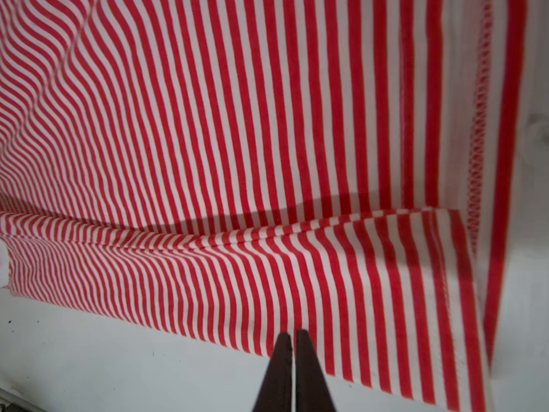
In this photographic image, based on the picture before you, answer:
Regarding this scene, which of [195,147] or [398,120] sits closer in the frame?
[398,120]

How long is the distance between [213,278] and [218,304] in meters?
0.019

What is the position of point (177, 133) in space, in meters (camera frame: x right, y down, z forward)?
(-0.057, -0.040, 0.152)

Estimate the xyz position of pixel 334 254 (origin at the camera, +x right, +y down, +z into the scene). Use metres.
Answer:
(0.030, 0.023, 0.124)

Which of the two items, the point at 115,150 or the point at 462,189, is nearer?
the point at 462,189

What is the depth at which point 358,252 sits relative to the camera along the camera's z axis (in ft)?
0.387

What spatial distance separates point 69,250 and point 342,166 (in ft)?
0.817

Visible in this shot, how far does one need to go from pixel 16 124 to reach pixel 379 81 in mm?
280

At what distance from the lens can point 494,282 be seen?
10.1 centimetres

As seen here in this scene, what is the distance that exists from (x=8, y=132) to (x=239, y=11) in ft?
0.787

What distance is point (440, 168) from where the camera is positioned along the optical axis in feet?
0.323

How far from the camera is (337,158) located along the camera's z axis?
0.380ft

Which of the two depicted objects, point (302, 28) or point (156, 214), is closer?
point (302, 28)

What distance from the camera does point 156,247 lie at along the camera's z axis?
0.581 feet

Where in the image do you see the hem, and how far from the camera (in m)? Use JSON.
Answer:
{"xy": [480, 140], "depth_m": 0.091}

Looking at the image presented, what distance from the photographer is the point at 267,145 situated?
12.9 centimetres

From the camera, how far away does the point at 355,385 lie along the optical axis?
14.8cm

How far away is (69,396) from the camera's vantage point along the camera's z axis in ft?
1.161
